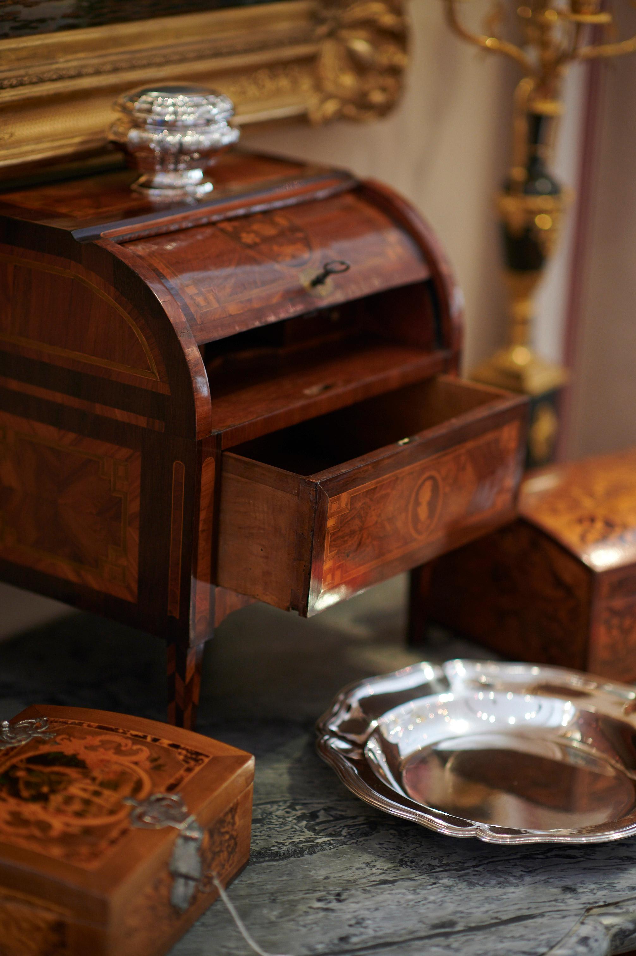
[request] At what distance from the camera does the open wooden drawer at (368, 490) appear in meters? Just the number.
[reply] 1.57
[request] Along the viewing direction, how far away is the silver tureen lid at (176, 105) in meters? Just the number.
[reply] 1.62
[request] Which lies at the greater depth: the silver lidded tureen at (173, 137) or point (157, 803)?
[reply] silver lidded tureen at (173, 137)
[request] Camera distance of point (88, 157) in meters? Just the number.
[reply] 1.75
